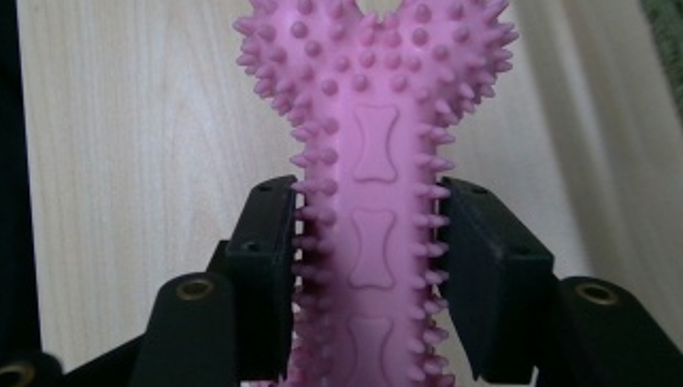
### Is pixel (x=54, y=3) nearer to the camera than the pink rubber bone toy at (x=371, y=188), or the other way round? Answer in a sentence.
When the pink rubber bone toy at (x=371, y=188) and pixel (x=54, y=3) are compared by distance to the camera, the closer is the pink rubber bone toy at (x=371, y=188).

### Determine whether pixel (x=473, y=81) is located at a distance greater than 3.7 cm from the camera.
Yes.

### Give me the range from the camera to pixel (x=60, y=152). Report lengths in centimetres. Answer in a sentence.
The distance from the camera to pixel (x=60, y=152) is 18.2 cm.

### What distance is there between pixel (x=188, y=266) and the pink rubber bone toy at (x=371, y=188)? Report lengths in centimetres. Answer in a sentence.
Taking depth into account, pixel (x=188, y=266) and the pink rubber bone toy at (x=371, y=188) are 11.7 cm apart.

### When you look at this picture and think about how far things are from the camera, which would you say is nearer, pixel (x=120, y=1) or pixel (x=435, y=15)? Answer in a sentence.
Of pixel (x=435, y=15) and pixel (x=120, y=1), the one nearer the lens is pixel (x=435, y=15).

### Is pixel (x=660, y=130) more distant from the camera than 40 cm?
No.

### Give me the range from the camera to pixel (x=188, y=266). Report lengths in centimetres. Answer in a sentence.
Pixel (x=188, y=266) is at a depth of 17.2 cm.

